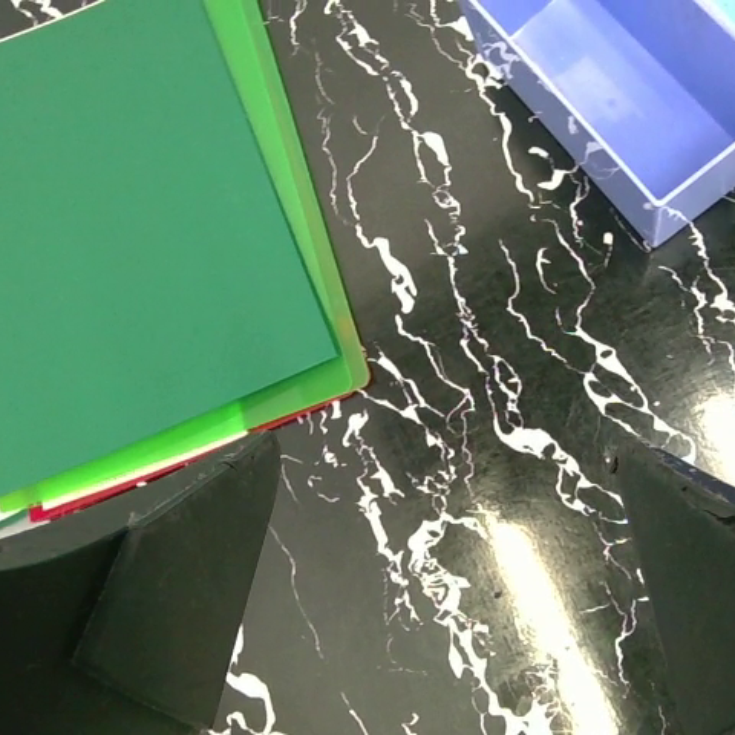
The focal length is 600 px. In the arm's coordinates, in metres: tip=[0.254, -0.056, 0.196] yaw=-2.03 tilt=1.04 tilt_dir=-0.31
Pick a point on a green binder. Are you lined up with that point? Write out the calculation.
Green binder: pixel (241, 29)
Where the gripper would land if lowered straight down: (533, 462)
Offset right in the picture ≈ -0.199 m
Offset up in the picture ≈ 0.295 m
Picture right, in the arm's axes = (cos(yaw), sin(yaw)) = (cos(-2.03), sin(-2.03)) = (-0.443, -0.896)
Picture up, in the arm's axes = (-sin(yaw), cos(yaw)) = (0.896, -0.443)
Move = offset right × picture right + offset up × picture up = -0.199 × (-0.443, -0.896) + 0.295 × (0.896, -0.443) = (0.352, 0.048) m
Target = tip + move = (0.254, -0.056) + (0.352, 0.048) = (0.606, -0.008) m
Length of the move = √(0.352² + 0.048²) = 0.355 m
Lined up (within 0.02 m)? 0.355 ≥ 0.02, so no
